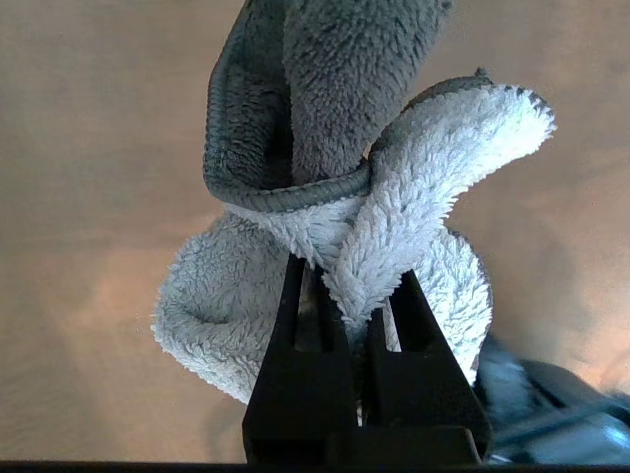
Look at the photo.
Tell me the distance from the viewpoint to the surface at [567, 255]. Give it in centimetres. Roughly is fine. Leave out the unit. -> 60
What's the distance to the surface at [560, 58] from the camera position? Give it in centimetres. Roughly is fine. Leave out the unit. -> 44
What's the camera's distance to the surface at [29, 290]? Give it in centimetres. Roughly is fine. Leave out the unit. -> 38
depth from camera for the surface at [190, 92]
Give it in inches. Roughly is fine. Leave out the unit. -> 14
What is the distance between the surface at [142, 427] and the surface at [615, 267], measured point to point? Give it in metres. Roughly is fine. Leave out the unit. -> 0.71
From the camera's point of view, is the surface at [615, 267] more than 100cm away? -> No.
